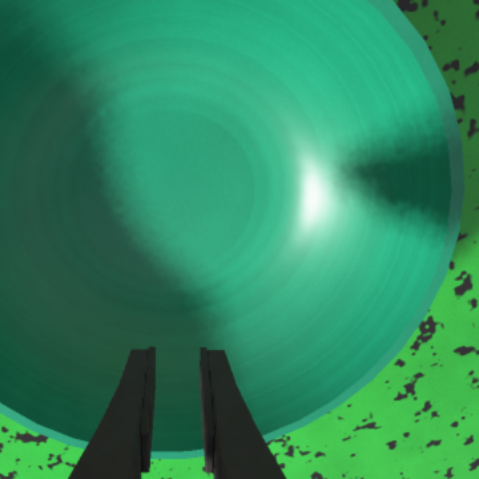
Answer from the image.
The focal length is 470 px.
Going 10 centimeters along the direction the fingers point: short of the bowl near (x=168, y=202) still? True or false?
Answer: false
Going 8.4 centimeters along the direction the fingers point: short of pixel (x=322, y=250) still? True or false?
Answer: false
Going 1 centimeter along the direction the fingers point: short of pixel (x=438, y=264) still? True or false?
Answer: true
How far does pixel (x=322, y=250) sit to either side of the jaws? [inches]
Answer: 1.8 inches right.
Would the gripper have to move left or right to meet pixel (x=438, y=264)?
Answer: right
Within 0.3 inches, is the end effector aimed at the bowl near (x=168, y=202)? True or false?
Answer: false
